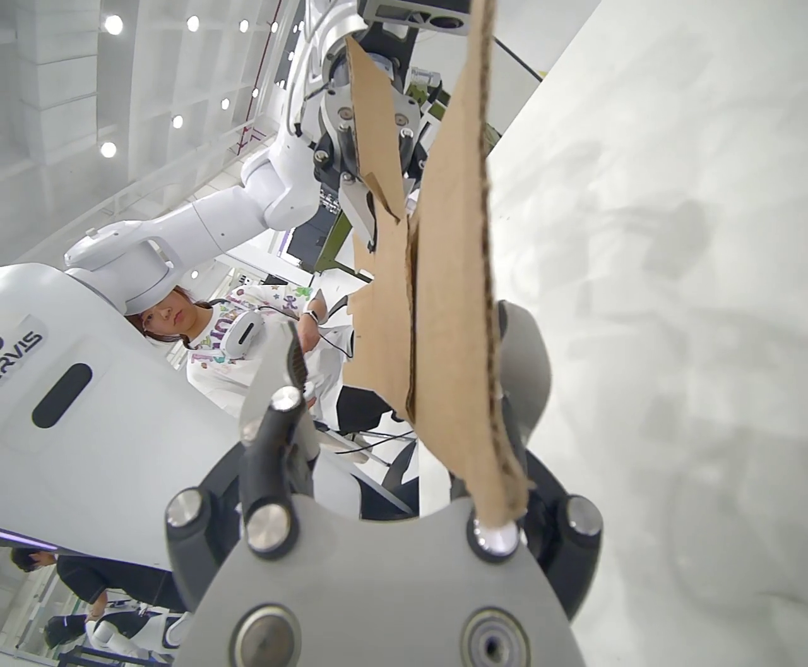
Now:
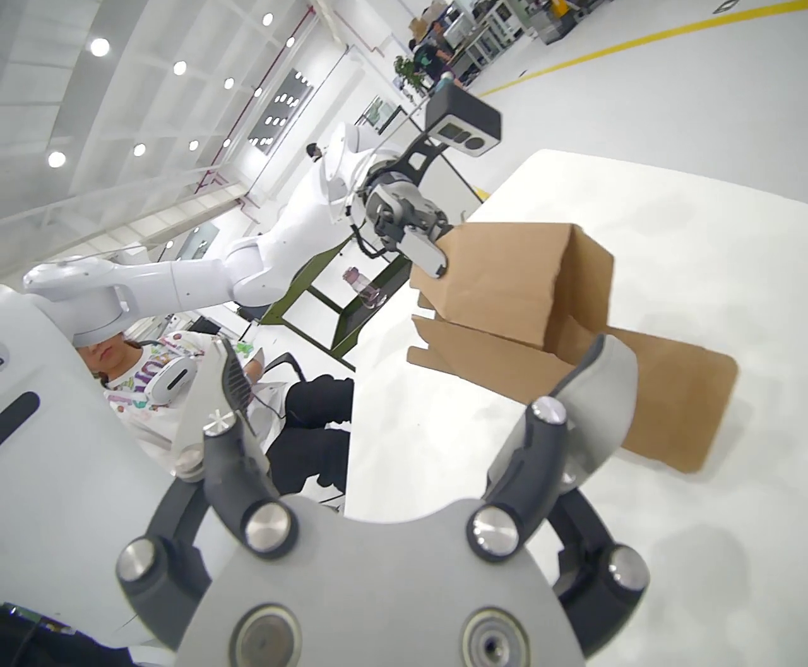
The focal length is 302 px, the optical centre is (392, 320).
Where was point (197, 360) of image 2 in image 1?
[261, 314]
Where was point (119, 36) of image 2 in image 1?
[128, 7]
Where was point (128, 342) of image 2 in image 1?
[198, 304]
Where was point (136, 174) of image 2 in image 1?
[182, 147]
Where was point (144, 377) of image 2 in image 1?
[218, 334]
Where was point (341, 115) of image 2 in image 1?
hidden
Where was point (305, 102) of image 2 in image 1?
hidden
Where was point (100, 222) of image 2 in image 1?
[163, 202]
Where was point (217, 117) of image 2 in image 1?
[240, 67]
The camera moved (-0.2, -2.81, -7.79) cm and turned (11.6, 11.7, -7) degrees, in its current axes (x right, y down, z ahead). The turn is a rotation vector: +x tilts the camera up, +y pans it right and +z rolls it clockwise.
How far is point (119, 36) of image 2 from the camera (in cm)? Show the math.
Match in image 1: (128, 7)
Lens distortion: too large to triangulate
Depth by eye: about 329.6 cm
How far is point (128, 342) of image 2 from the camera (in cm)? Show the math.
Match in image 1: (198, 304)
Lens distortion: too large to triangulate
Depth by eye: about 87.7 cm
